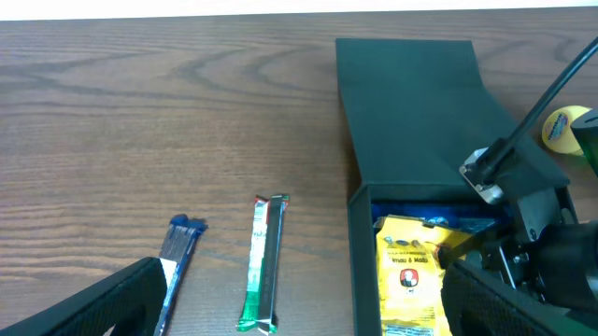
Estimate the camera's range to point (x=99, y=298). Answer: Around 6.7 centimetres
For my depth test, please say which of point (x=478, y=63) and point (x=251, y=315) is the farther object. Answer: Point (x=478, y=63)
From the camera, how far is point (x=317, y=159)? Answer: Around 37.1 centimetres
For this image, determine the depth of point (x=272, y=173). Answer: Around 36.2 centimetres
